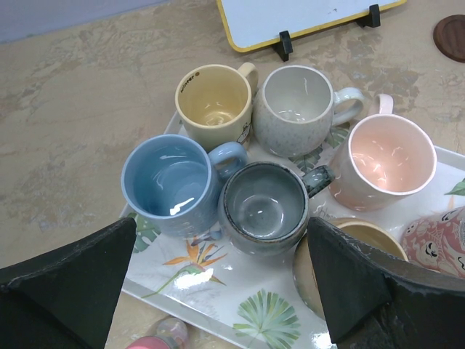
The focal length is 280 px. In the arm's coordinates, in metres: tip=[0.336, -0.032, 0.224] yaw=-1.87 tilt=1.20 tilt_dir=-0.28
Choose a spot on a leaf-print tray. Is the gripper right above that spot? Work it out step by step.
Leaf-print tray: at (241, 297)
Where the gripper would land: (235, 259)
Gap right in the image ≈ 0.008 m
Gap up in the image ≈ -0.042 m
Image right, in the arm's axes = (cos(yaw), sin(yaw)) = (cos(-1.87), sin(-1.87)) = (-0.295, -0.956)
Image up, in the arm's axes = (-sin(yaw), cos(yaw)) = (0.956, -0.295)
Move = gap right · image right + gap up · image up = 0.008 · (-0.295, -0.956) + (-0.042) · (0.956, -0.295) = (-0.043, 0.005) m
Goal = tip + move = (0.336, -0.032) + (-0.043, 0.005) = (0.293, -0.027) m
Distance to move = √((-0.043)² + 0.005²) = 0.043 m
Lined up (within 0.02 m)? 0.043 ≥ 0.02, so no
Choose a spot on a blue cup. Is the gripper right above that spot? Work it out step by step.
Blue cup: at (171, 182)
Where the gripper would land: (235, 259)
Gap right in the image ≈ -0.078 m
Gap up in the image ≈ 0.093 m
Image right, in the arm's axes = (cos(yaw), sin(yaw)) = (cos(-1.87), sin(-1.87)) = (-0.295, -0.956)
Image up, in the arm's axes = (-sin(yaw), cos(yaw)) = (0.956, -0.295)
Move = gap right · image right + gap up · image up = -0.078 · (-0.295, -0.956) + 0.093 · (0.956, -0.295) = (0.112, 0.047) m
Goal = tip + move = (0.336, -0.032) + (0.112, 0.047) = (0.448, 0.015) m
Distance to move = √(0.112² + 0.047²) = 0.121 m
Lined up (within 0.02 m)? 0.121 ≥ 0.02, so no
